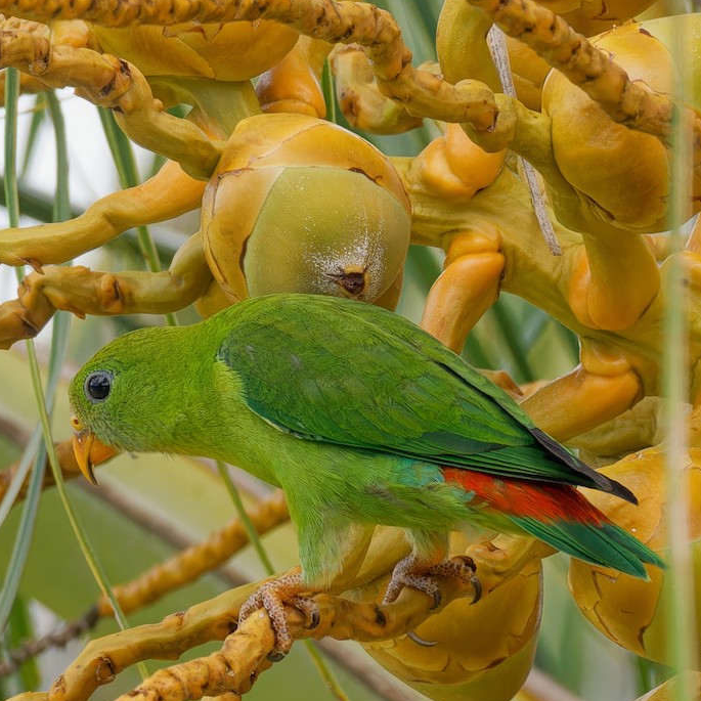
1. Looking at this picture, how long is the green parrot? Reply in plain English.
The real-world length of the green parrot comes to approximately 14.9 centimetres.
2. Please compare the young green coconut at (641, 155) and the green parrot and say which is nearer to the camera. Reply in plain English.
From the camera's viewpoint, the closer of the young green coconut at (641, 155) and the green parrot is the young green coconut.
